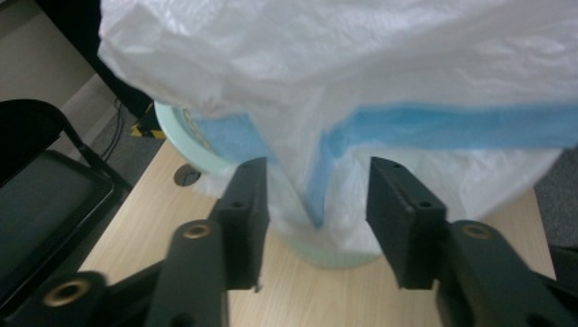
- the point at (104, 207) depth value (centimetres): 80.1
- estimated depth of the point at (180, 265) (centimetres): 5.8
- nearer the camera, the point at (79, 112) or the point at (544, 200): point at (544, 200)
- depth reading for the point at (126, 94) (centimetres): 133.3
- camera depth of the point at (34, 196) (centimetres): 81.9
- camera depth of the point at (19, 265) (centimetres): 70.6
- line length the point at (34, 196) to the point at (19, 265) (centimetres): 19.9
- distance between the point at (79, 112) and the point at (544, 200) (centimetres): 206.0
